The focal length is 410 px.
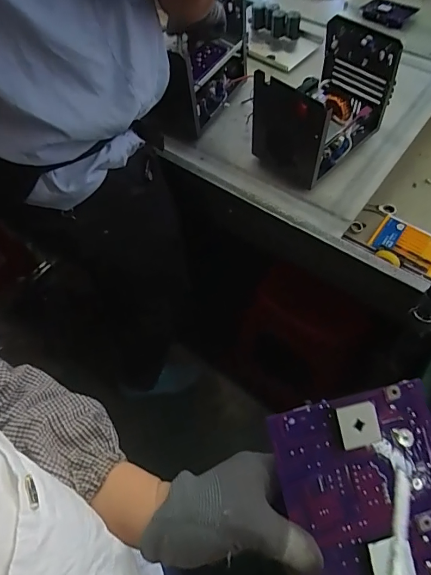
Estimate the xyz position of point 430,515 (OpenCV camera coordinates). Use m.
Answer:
(0.165, 0.175, 0.317)

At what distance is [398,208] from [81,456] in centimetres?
77.5

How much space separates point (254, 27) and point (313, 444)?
1.114m

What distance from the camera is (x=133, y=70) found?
0.547 meters

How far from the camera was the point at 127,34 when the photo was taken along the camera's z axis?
1.657 ft

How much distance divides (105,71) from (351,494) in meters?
0.552

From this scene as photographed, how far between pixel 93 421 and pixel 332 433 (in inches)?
7.49

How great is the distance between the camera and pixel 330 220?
2.478 feet

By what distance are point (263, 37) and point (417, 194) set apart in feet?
1.938

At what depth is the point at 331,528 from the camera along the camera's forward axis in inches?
12.00

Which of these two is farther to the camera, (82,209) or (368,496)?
(82,209)

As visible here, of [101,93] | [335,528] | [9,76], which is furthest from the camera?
[101,93]

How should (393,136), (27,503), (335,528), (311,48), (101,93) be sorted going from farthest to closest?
(311,48) > (393,136) > (101,93) > (335,528) > (27,503)

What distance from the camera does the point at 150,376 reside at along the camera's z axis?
130.3cm

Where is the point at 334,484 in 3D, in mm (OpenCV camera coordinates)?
(89, 147, 309)

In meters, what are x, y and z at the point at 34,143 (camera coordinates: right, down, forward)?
(-0.238, -0.188, 0.541)

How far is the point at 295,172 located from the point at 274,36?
0.552 meters

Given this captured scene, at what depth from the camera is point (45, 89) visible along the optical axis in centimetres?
50.5

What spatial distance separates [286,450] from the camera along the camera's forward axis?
0.309 m

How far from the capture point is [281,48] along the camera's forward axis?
1.076 m

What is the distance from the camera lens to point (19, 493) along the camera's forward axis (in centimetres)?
20.3

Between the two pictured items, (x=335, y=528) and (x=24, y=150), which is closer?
(x=335, y=528)
